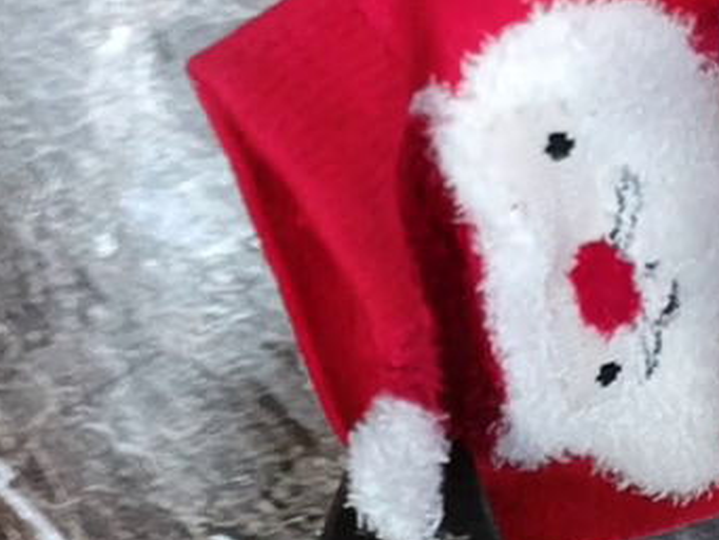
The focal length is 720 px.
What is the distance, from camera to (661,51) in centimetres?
6.8

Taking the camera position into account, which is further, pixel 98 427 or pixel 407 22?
pixel 98 427

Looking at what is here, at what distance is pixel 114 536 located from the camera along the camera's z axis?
0.343ft

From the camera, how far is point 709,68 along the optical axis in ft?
0.22

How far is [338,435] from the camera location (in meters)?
0.09

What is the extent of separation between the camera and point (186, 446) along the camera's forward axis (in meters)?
0.10

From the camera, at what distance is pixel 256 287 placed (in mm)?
90

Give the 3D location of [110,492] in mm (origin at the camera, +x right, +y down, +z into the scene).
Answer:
(-38, 34, 102)

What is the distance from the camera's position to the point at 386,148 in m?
0.07

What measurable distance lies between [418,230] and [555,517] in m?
0.04

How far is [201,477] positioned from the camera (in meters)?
0.10

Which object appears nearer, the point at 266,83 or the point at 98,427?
the point at 266,83

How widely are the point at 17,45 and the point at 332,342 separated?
0.182 feet

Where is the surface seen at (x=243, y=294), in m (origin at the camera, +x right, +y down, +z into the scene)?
(-0.015, 0.003, 0.090)

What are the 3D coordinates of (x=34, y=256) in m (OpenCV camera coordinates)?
(-0.044, -0.001, 0.092)

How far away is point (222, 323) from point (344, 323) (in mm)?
22

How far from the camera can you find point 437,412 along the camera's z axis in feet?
0.24

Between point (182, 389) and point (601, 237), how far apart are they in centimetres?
5.7

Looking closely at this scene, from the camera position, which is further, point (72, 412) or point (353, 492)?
point (72, 412)

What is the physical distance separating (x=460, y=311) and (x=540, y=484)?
26mm

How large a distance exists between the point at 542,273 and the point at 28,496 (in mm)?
86
